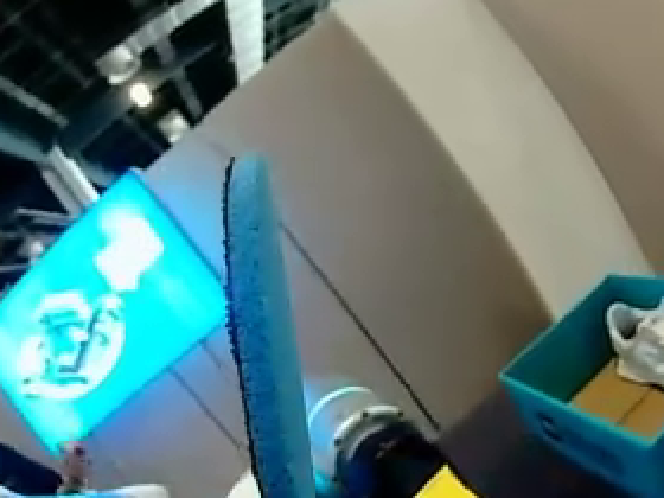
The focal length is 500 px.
**How far is the spot at (326, 288) from where the picture was taken, in m?**
2.05 m

**Guess how far the spot at (534, 107) is from the lens. (Unit: m)**
1.97 m

**Distance of the spot at (29, 205) from the lens, in m?**
5.70 m

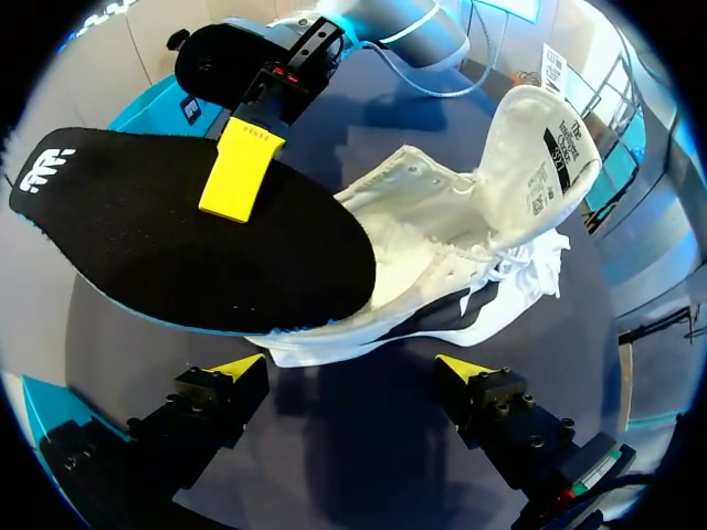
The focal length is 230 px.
**How far is the spot at (164, 214) from where the picture was taken, in m?**
0.06 m

**Guess how far the spot at (474, 193) is from the lens. (Unit: m)**
0.11 m

**Distance of the spot at (382, 428) from the lens, in m?**
0.15 m

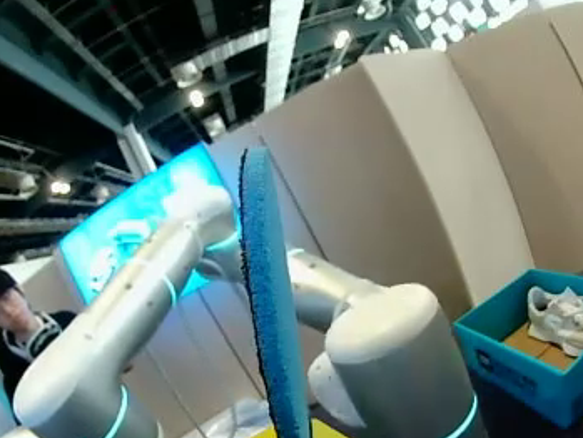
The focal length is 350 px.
**How far is the spot at (552, 427) from where the picture was taken, in m?**
0.43 m

**Guess how far the spot at (448, 214) is from the lens. (Unit: m)**
1.74 m

**Distance of the spot at (149, 22) from the lens, in m?**
4.51 m

